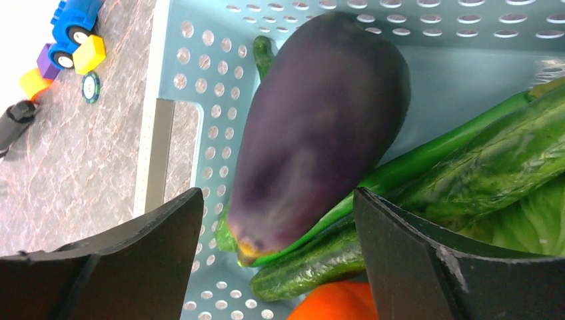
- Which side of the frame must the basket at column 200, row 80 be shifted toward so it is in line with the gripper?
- right
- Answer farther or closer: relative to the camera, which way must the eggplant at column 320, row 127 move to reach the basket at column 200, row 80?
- farther
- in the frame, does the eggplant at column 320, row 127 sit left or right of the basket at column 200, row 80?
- right
